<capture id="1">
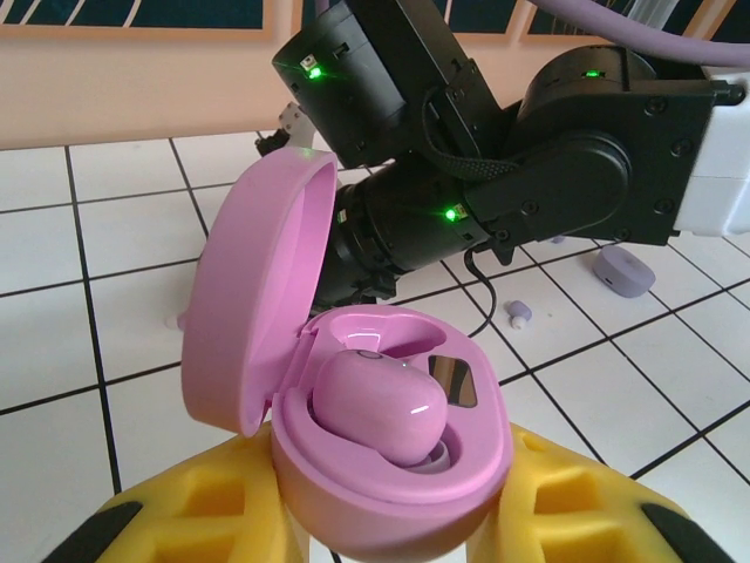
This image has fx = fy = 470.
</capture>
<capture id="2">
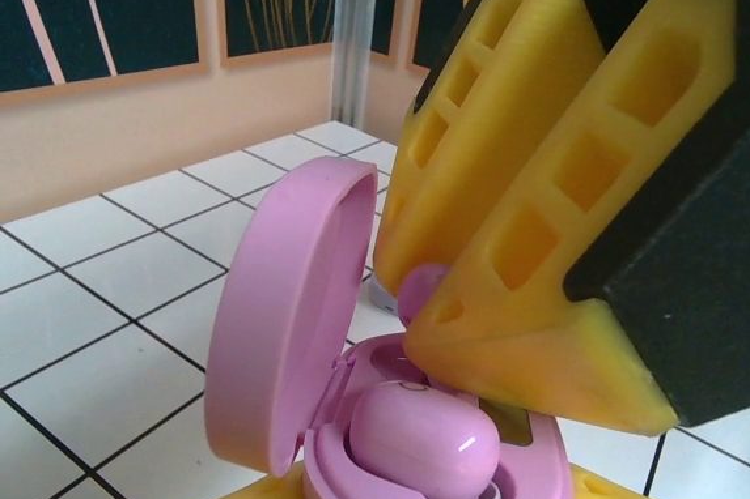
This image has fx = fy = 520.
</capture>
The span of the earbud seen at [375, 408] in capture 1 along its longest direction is 2.0 cm.
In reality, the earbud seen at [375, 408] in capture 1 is 1.4 cm wide.
